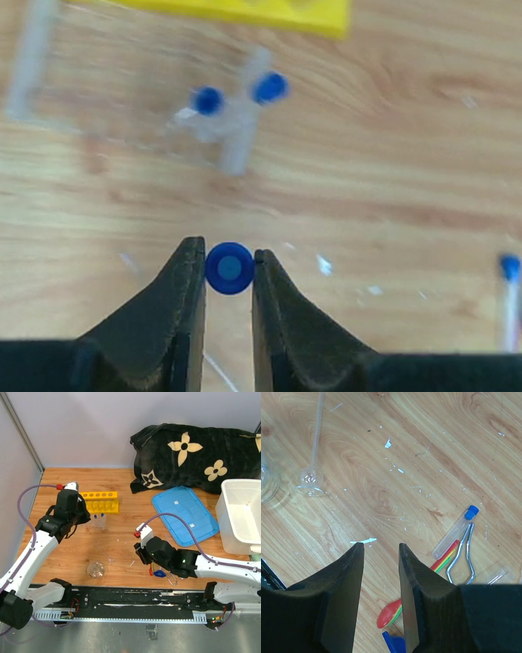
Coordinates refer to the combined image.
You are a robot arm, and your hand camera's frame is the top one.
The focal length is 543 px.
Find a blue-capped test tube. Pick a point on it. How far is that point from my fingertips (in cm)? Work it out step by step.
Where the fingertips would meet: at (230, 259), depth ≈ 14.9 cm
Blue-capped test tube: at (228, 267), depth ≈ 14.9 cm
Forward = object depth - fingertip depth = 14.9 - 14.9 = 0.0 cm
Right of the fingertips ≈ 0.0 cm
Down from the fingertips ≈ 0.2 cm
Straight-line distance = √(forward² + right² + down²) = √(0.0² + 0.0² + 0.2²) = 0.2 cm
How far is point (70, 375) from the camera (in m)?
0.038
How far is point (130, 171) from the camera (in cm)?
33.1
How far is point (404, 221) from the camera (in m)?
0.377
